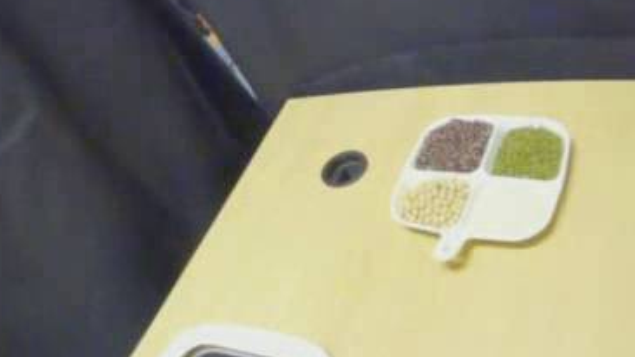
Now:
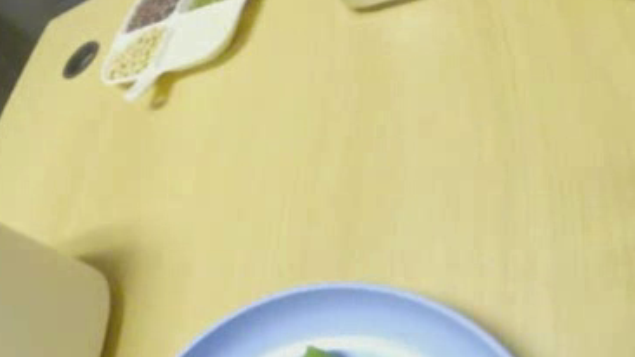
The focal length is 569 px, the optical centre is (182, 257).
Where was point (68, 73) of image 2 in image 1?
[328, 178]
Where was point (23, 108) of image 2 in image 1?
[267, 197]
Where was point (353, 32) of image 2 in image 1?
out of view
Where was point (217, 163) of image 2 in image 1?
[522, 352]
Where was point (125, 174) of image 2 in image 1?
[418, 327]
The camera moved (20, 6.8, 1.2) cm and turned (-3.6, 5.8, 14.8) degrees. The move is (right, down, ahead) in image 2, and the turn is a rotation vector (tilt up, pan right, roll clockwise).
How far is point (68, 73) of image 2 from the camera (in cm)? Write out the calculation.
In image 1: (328, 178)
Lens distortion: too large to triangulate
Estimated depth: about 62.7 cm
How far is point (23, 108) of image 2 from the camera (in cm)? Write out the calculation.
In image 1: (267, 197)
Lens distortion: too large to triangulate
Estimated depth: about 67.4 cm
